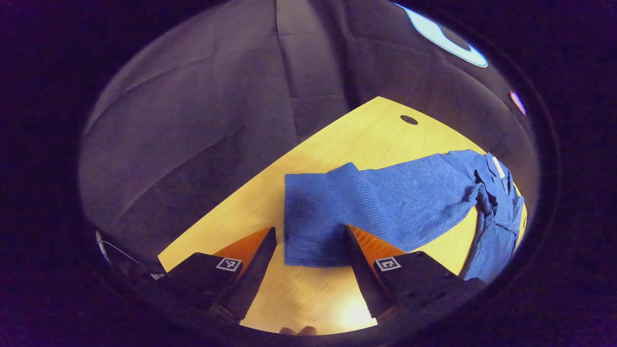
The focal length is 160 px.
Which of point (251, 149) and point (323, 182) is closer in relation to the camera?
point (323, 182)

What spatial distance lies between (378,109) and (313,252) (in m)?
0.46

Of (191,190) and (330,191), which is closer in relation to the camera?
(330,191)

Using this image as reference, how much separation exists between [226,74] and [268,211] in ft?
1.42

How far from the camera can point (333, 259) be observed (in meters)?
0.14

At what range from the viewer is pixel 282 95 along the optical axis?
1.501 feet

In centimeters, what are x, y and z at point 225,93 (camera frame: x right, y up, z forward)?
(-23.6, 27.7, 33.1)

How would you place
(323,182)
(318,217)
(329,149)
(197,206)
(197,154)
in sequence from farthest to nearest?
(197,206), (197,154), (329,149), (323,182), (318,217)

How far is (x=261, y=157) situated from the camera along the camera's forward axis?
0.56 m

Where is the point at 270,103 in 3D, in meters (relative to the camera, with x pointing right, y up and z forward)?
(-0.126, 0.286, 0.451)

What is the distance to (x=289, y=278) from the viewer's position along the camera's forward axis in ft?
0.42

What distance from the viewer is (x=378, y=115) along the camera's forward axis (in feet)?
1.19

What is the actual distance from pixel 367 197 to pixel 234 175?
1.587 ft

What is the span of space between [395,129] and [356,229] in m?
0.32

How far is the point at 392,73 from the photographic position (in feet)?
1.04

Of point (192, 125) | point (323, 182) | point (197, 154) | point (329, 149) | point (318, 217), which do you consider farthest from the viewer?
point (197, 154)

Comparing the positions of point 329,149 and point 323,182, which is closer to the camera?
point 323,182

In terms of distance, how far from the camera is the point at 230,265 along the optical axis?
0.221 ft

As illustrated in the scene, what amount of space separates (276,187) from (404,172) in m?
0.20

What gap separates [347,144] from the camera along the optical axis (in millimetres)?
279

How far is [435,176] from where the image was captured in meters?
0.20

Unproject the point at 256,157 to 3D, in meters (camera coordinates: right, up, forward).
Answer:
(-0.191, 0.087, 0.545)

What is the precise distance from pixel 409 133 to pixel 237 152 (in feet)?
1.72
